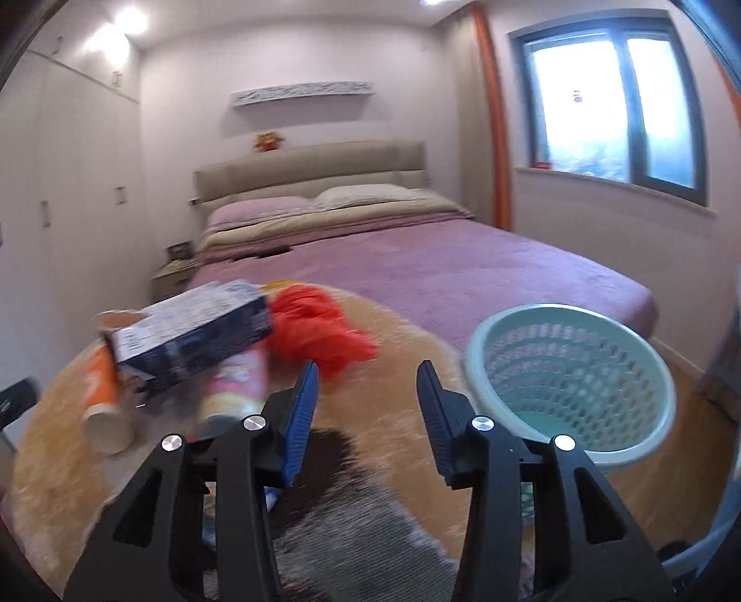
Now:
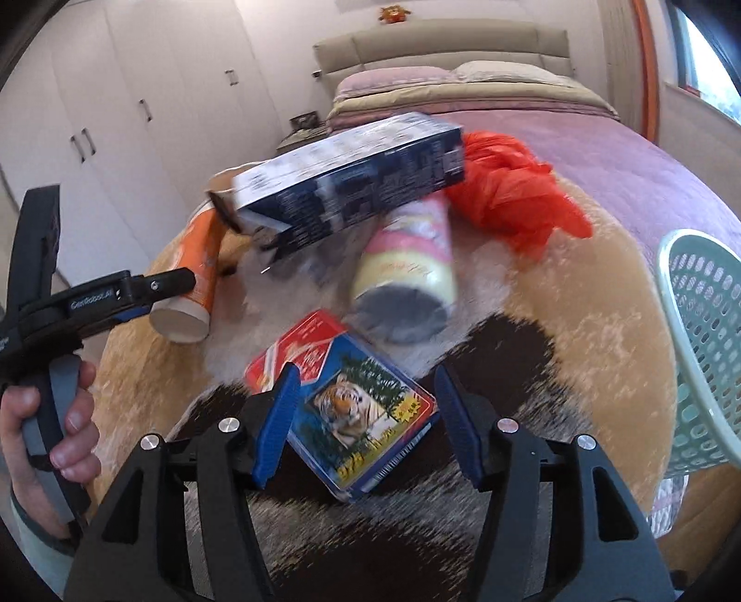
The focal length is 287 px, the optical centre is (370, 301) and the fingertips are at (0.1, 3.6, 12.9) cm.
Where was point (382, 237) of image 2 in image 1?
[212, 383]
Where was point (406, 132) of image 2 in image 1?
[229, 302]
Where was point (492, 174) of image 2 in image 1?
[296, 324]
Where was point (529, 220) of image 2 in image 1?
[324, 355]
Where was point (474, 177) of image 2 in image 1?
[283, 327]
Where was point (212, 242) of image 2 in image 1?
[113, 373]
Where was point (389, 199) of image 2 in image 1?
[216, 355]
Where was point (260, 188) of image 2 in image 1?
[132, 347]
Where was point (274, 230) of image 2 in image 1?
[144, 379]
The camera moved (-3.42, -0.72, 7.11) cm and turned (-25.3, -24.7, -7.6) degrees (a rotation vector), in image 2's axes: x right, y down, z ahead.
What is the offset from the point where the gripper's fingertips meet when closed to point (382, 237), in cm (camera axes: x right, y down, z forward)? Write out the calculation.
Same point in image 1: (212, 383)
Lens distortion: too large to triangulate
Depth by eye ~ 15.2 cm
Right of the camera = (x - centre x) * depth / focal length = (382 - 370) * 15.2 / 287 = 0.6 cm
Down from the camera = (y - centre y) * depth / focal length = (237 - 301) * 15.2 / 287 = -3.4 cm
From the fingertips = (right, down, depth) - fingertips = (0.6, -3.4, 15.2) - (0.1, 3.6, 12.9) = (0.5, -7.0, 2.3) cm
Between the fingers? no
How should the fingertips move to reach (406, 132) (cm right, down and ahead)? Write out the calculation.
Same point in image 1: (229, 302)
Lens distortion: too large to triangulate
Depth by eye ~ 14.9 cm
Right of the camera ~ 2.2 cm
Down from the camera ~ -10.1 cm
From the fingertips = (right, down, depth) - fingertips = (2.2, -10.1, 14.9) - (0.1, 3.6, 12.9) = (2.1, -13.7, 2.0) cm
Between the fingers? no
